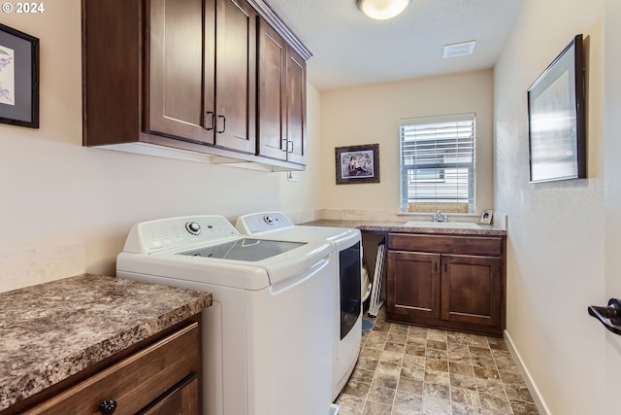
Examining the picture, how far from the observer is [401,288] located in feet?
9.07

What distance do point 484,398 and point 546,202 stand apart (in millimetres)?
1166

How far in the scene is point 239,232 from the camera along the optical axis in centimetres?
184

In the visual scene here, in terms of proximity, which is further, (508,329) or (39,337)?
(508,329)

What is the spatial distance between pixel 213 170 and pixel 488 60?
264cm

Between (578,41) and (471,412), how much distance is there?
5.99ft

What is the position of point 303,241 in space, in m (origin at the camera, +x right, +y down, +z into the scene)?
(-0.04, 0.18, 1.59)

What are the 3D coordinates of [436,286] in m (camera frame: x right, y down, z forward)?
(1.10, 0.69, 2.66)

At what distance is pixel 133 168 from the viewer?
54.2 inches

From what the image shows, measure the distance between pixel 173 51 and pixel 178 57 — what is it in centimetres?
3

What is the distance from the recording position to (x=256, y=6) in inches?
66.2

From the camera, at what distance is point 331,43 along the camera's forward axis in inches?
96.4

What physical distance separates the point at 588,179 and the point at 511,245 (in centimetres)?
129

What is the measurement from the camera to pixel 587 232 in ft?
3.83

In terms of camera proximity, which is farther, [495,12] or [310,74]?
[310,74]

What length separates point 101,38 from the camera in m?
1.14

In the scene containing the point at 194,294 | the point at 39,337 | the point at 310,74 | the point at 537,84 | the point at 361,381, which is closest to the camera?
the point at 39,337

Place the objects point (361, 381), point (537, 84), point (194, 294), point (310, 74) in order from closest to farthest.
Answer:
point (194, 294)
point (537, 84)
point (361, 381)
point (310, 74)

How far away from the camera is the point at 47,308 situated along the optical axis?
32.9 inches

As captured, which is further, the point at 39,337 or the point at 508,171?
the point at 508,171

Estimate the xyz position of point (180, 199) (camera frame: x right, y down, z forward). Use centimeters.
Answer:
(-70, -4, 164)

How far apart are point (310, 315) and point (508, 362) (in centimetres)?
176

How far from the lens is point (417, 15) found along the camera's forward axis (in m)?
2.06
